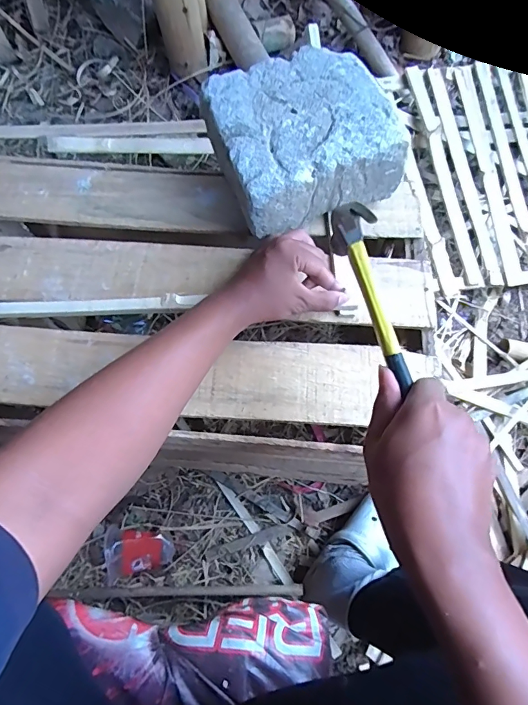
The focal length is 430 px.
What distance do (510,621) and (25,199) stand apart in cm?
65.5

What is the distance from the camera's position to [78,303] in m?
0.498

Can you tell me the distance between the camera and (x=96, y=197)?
1.842 feet

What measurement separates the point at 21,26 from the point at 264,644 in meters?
1.349

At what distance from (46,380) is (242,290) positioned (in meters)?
0.241

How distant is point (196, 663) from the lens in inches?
18.86

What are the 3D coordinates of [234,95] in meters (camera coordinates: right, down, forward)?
(-0.034, -0.301, 0.497)

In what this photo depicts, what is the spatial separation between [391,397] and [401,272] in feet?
0.809

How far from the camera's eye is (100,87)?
0.990 metres

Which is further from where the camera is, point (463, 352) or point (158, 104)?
point (158, 104)

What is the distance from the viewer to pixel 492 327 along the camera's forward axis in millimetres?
855

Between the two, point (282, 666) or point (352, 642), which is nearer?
point (282, 666)

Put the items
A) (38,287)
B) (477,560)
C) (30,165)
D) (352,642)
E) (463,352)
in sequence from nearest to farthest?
(477,560)
(38,287)
(30,165)
(352,642)
(463,352)

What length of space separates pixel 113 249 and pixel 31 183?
16.1 cm

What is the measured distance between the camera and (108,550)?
2.212 ft

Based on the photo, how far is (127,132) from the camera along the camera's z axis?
32.85 inches

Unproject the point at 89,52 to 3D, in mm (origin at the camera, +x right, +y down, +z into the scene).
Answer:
(-425, -729, 1033)

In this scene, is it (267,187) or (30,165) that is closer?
(267,187)

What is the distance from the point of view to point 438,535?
25.3 centimetres

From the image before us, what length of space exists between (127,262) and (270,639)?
1.584 ft

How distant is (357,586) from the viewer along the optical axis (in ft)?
1.900

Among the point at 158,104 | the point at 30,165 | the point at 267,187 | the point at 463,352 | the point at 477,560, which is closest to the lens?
the point at 477,560

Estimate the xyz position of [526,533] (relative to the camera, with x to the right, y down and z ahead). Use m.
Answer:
(0.422, 0.290, 0.683)
